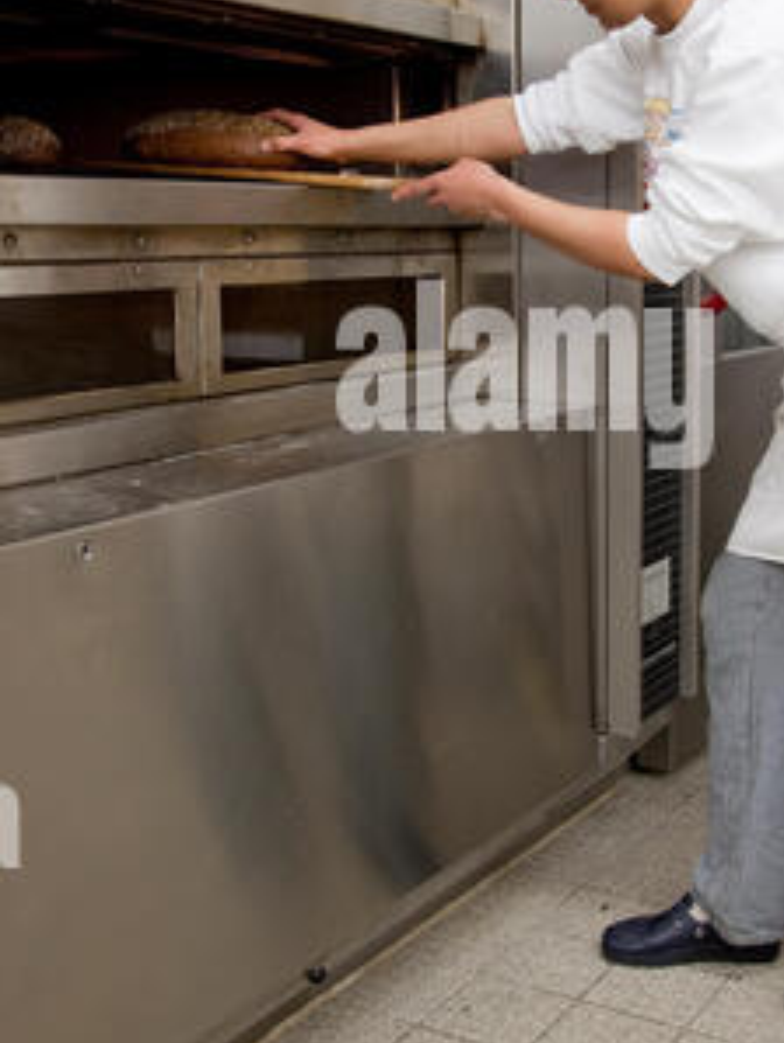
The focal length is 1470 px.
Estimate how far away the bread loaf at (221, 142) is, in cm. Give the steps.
Endpoints: (129, 132), (285, 136)
Real span ~ 18.9 cm
Span in the image = sqrt((285 - 129)**2 + (136 - 132)**2) = 156 px
Distance = focal length * real span / span in the image = 1470 * 18.9 / 156 = 178.1 cm
